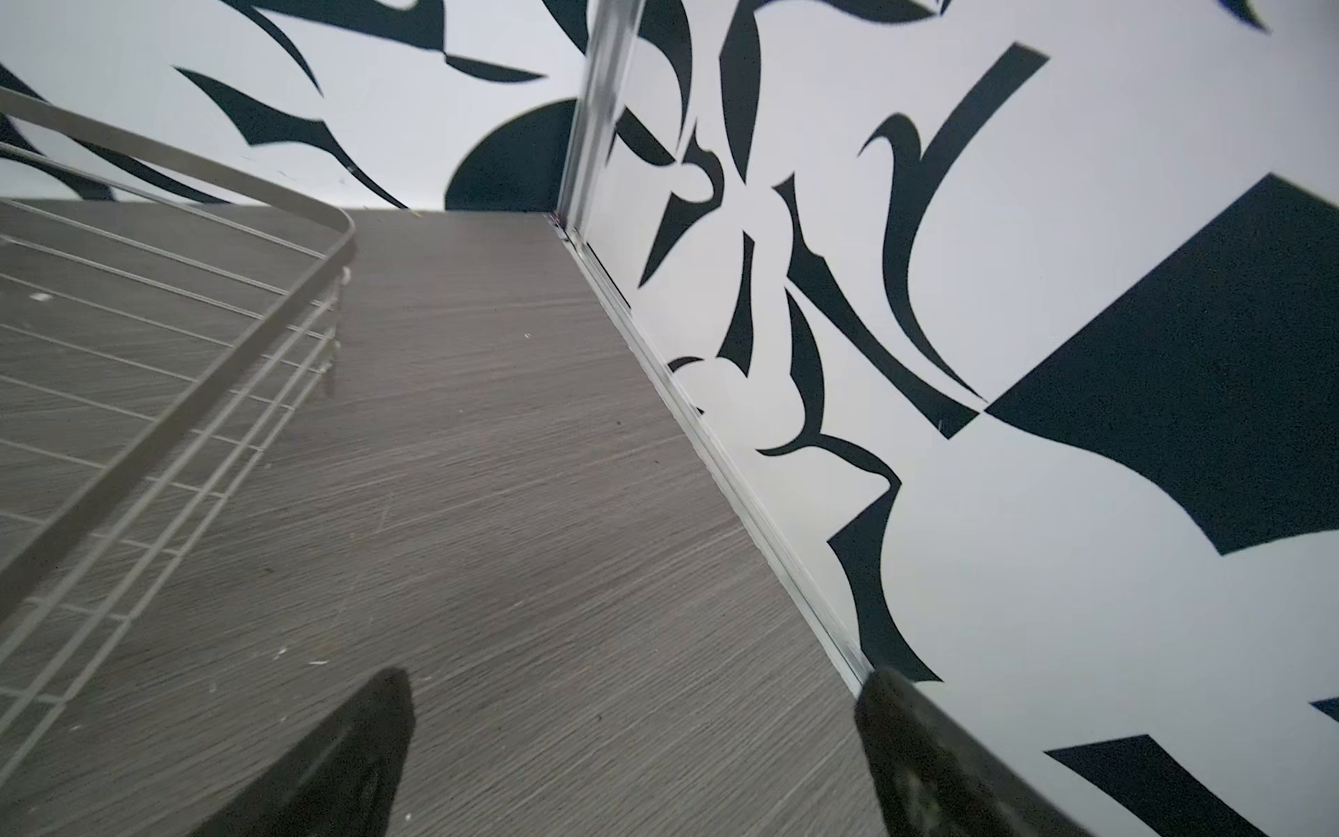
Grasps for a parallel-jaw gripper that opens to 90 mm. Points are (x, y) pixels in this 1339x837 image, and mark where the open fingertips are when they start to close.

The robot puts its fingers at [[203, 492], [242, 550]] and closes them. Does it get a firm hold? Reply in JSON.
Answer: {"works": false, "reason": "slips"}

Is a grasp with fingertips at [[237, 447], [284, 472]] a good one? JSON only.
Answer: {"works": true}

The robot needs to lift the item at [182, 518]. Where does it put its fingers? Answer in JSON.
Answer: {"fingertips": [[222, 446], [260, 497]]}

